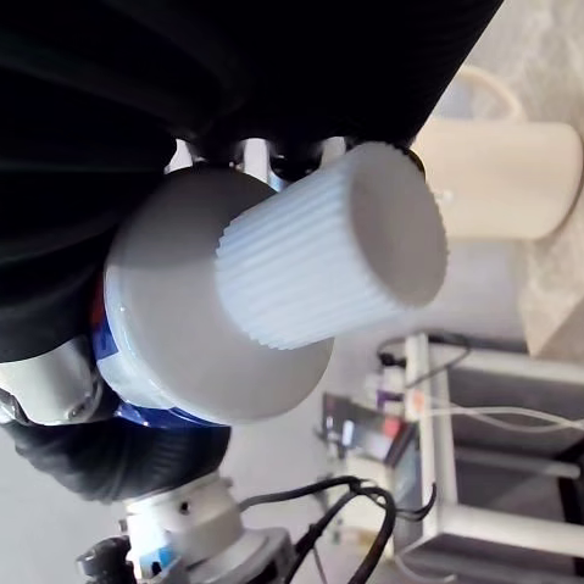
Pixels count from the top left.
A grasp on the white ribbed cap at 337,260 requires a jaw opening of about 1.2 inches.
As for the white ribbed cap at 337,260 and the cream mug at 500,176, the farther away is the cream mug.
The 3D distance between the white ribbed cap at 337,260 and the cream mug at 500,176 comes to 8.7 inches.
The true length of the white ribbed cap at 337,260, not its pixel size, is 2.0 inches.
